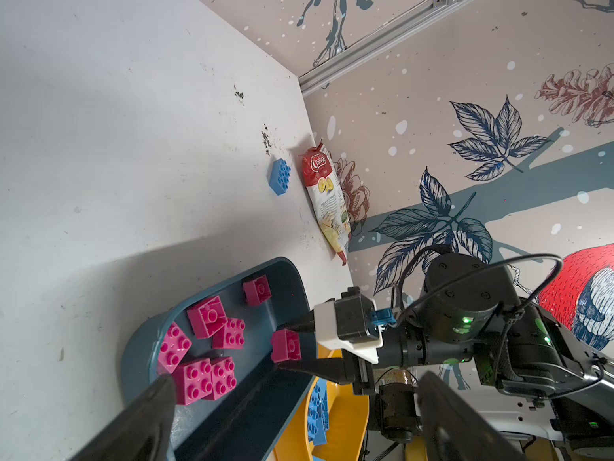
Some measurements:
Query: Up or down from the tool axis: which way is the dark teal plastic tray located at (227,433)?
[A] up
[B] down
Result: [B]
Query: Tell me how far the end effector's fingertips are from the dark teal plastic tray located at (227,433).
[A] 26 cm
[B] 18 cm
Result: [A]
